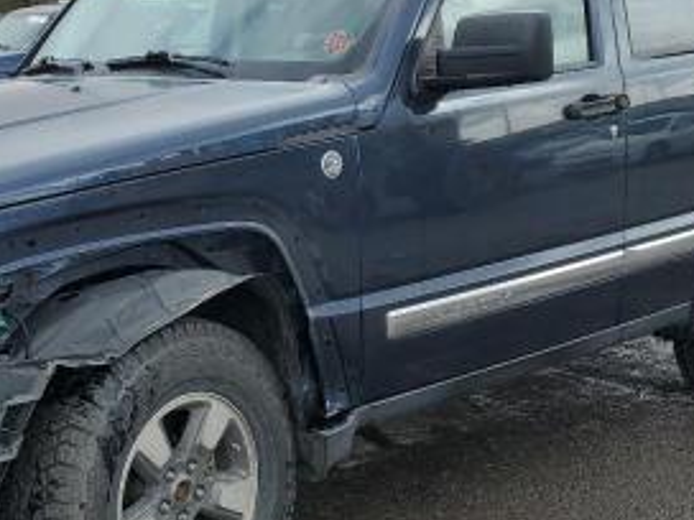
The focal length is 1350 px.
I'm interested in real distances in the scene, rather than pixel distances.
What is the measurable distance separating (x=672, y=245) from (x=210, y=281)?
6.96 ft

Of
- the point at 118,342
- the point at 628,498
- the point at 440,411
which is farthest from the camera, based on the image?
the point at 440,411

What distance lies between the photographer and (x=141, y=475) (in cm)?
321

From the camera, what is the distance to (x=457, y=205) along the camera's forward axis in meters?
3.92

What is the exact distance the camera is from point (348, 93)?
11.9 feet

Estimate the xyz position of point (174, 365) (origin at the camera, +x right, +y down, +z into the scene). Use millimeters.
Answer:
(-405, 249, 3145)

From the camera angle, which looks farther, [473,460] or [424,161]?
[473,460]

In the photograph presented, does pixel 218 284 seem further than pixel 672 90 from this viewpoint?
No

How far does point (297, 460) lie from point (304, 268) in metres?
0.59

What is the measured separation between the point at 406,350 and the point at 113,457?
3.57 feet

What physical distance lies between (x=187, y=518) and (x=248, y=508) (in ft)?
0.61

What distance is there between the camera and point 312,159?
3.51 metres

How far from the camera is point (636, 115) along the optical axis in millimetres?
4537

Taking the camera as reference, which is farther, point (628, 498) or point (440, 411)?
point (440, 411)

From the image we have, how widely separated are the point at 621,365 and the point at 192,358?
3467 mm

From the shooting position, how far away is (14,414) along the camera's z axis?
111 inches

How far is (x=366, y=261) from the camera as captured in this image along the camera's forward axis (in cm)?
368

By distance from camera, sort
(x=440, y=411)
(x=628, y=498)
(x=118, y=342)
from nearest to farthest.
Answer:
(x=118, y=342)
(x=628, y=498)
(x=440, y=411)

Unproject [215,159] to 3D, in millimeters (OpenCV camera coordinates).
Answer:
(-322, -247, 3294)

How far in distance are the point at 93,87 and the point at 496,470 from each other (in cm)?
201

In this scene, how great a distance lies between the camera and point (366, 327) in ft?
12.1

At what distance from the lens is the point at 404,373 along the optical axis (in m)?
3.86

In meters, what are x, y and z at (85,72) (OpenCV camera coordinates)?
(-0.83, -0.60, 4.25)
